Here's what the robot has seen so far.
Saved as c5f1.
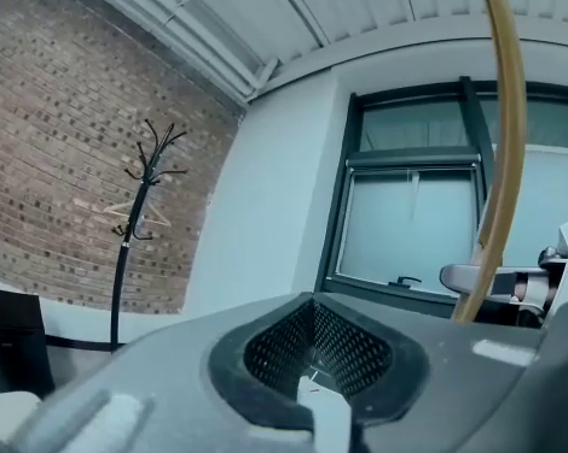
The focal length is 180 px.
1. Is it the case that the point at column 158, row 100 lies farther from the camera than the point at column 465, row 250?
yes
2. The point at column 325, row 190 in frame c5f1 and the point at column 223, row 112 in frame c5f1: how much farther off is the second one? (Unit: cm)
53.5 centimetres
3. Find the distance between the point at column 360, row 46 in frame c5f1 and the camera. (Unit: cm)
86.3 centimetres
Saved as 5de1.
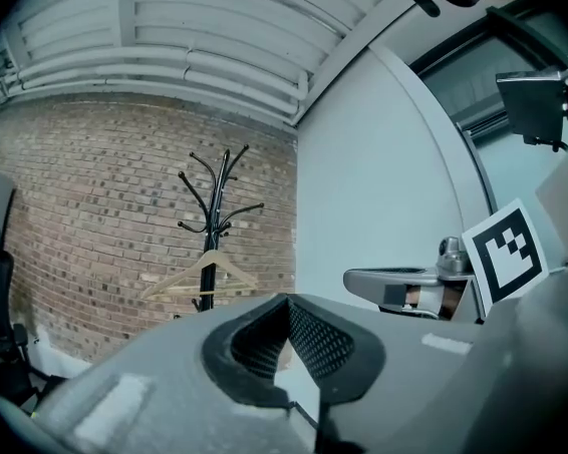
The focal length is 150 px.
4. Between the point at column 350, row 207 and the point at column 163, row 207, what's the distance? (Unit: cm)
110.4 centimetres
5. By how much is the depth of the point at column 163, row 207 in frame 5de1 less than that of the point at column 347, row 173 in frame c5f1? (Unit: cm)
32.6 centimetres
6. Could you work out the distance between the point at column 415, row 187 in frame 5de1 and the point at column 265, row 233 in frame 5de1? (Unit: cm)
91.4 centimetres
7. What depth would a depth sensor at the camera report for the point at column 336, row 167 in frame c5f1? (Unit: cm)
110.8 centimetres
